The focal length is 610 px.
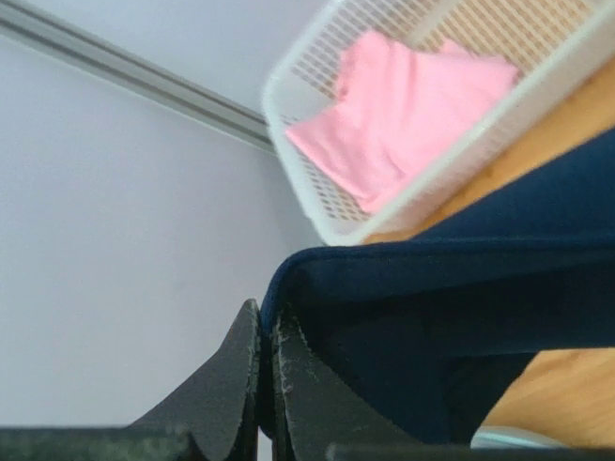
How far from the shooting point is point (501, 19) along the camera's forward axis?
627 mm

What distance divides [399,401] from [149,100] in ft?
2.092

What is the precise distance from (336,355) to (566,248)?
0.192 feet

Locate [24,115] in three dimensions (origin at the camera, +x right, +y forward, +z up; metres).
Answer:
(-0.271, 0.567, 0.111)

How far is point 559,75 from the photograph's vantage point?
0.513 m

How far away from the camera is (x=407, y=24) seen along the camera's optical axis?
692 millimetres

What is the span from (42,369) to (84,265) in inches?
4.24

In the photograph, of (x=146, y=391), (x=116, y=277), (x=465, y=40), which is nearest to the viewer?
(x=146, y=391)

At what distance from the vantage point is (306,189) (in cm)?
63.1

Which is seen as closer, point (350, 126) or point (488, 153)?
point (488, 153)

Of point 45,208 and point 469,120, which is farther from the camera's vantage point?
point 469,120

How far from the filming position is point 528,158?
58.1cm

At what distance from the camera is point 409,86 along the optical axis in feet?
2.167

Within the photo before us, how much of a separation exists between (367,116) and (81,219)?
332 mm

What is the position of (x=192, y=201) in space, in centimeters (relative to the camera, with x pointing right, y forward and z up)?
(-12.9, 67.6, 3.3)

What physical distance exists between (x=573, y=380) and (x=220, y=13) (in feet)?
1.719

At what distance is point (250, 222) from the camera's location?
0.731m

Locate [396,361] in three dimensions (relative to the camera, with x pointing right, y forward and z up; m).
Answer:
(0.022, 0.156, -0.033)

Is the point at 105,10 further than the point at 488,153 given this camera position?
Yes

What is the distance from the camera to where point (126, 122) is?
2.188ft

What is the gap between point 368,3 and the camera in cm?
67.8

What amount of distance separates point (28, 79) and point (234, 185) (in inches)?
10.34

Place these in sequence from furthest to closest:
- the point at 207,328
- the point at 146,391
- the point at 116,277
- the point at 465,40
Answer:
the point at 465,40 > the point at 207,328 > the point at 116,277 > the point at 146,391
